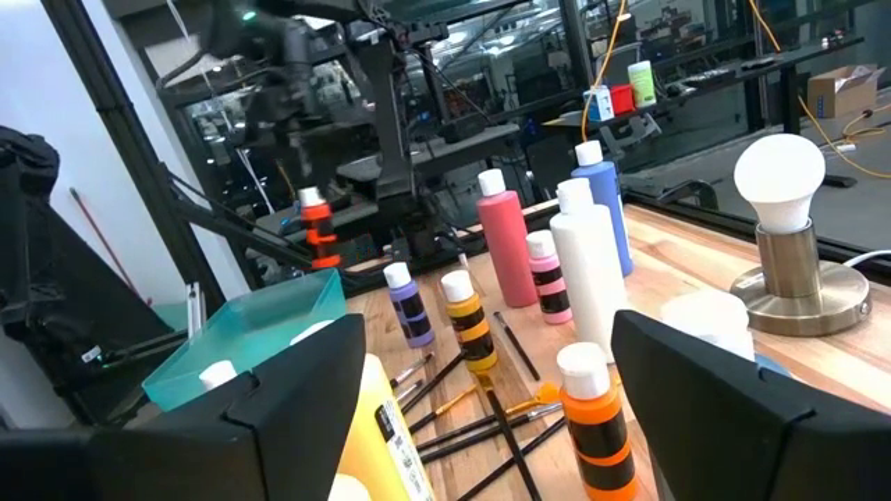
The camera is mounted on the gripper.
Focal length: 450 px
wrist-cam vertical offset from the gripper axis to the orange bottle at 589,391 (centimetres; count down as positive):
+10
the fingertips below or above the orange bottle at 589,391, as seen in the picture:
above
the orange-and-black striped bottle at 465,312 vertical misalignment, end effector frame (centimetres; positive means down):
+14
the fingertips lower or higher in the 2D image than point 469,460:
higher
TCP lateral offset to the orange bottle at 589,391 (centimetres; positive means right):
+6
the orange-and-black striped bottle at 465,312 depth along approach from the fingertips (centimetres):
28
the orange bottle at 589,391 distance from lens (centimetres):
25
